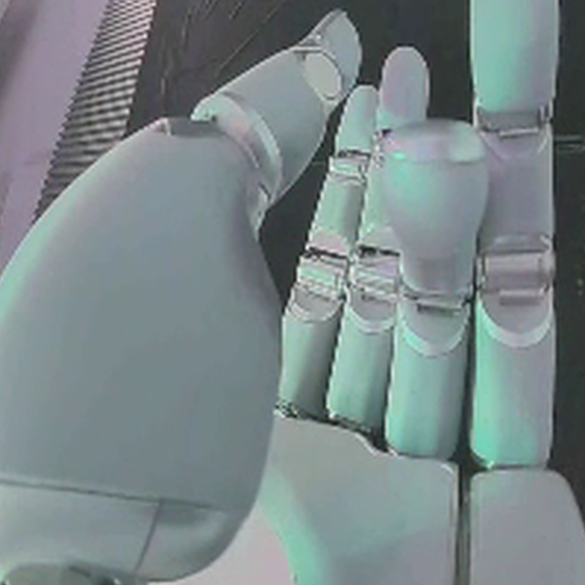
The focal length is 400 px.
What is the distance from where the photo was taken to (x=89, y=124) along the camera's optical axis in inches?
47.52

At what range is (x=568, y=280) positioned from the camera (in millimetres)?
652

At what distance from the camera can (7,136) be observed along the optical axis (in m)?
1.461

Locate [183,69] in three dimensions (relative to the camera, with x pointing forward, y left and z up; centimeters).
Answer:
(106.1, 31.8, 52.2)

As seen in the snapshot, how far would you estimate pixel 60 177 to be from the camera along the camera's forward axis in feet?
3.989

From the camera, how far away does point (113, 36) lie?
50.74 inches

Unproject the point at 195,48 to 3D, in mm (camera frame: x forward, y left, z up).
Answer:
(1063, 285, 576)

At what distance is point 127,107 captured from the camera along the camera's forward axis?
1133 millimetres

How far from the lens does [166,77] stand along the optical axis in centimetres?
108.4

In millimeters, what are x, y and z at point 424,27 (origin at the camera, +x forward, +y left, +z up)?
(778, -306, 454)

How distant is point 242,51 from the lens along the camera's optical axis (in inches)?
38.48

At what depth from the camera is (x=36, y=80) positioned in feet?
4.980

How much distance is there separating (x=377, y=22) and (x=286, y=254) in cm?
48.5
